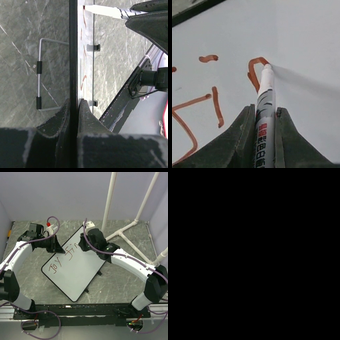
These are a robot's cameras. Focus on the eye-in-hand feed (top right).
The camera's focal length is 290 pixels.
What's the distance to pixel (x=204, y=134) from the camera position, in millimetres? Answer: 204
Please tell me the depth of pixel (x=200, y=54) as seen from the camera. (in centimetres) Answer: 17.8
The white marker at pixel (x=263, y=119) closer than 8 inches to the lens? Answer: yes
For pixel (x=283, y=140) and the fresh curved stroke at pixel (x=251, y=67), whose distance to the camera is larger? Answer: fresh curved stroke at pixel (x=251, y=67)
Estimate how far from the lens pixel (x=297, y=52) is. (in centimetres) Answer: 17.8
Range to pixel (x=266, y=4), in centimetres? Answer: 16.6
